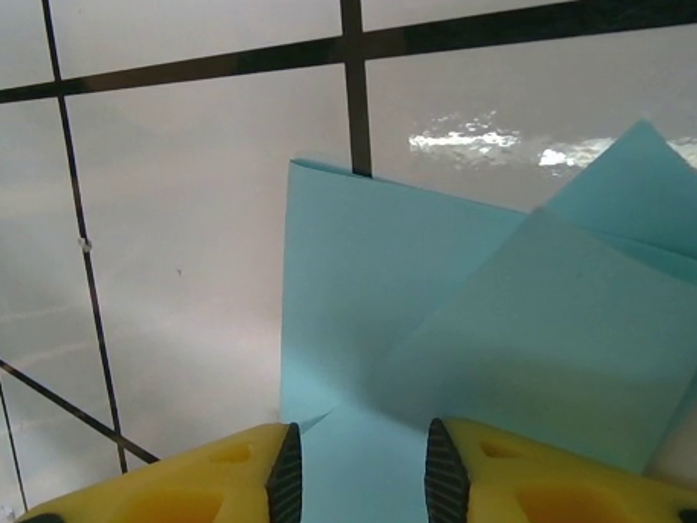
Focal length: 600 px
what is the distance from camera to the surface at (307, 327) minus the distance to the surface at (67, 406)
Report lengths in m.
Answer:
-0.091m
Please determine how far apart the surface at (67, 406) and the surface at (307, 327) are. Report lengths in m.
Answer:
0.130m
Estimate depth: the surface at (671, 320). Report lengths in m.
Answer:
0.068m
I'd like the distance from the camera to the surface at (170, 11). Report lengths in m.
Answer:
0.114m
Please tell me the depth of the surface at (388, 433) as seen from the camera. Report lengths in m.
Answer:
0.102m
